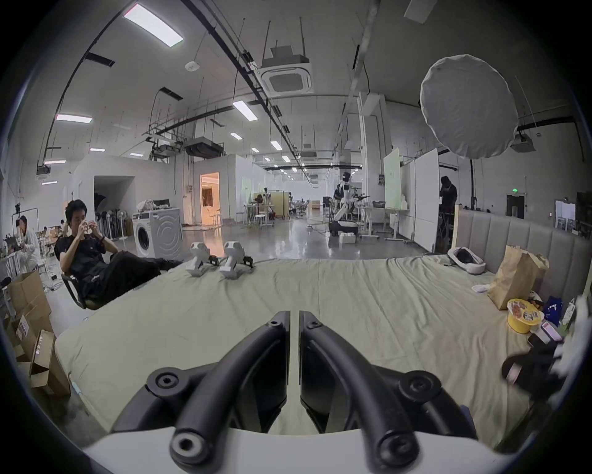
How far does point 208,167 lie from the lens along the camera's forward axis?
6383 millimetres

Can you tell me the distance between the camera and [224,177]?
21.074 feet

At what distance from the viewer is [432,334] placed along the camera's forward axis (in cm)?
36.1

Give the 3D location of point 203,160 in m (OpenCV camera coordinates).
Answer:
(-3.933, -3.285, 6.355)

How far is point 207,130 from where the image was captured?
5.50m

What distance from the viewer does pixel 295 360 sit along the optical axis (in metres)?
0.34

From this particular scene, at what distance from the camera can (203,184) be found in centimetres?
667.8

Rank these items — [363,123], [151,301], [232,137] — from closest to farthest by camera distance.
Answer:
[151,301] < [363,123] < [232,137]

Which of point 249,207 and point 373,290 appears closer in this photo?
point 373,290

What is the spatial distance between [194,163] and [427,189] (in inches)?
321.11

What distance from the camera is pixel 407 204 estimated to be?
132.47 inches

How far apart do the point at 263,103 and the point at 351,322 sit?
5.02 m

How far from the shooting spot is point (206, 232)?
514.5 centimetres

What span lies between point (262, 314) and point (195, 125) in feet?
24.86

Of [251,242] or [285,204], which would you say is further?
[285,204]

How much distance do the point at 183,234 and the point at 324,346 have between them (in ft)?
19.53

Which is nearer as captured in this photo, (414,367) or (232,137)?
(414,367)

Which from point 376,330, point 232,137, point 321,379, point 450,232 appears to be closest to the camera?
point 321,379

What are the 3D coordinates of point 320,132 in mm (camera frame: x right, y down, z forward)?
(1033, -4488, 6586)

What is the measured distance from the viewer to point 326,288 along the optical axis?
712 millimetres

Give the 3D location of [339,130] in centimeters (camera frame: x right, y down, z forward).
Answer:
(175.4, -431.5, 607.3)

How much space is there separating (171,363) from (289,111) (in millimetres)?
7426

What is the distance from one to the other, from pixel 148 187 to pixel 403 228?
8.15 m
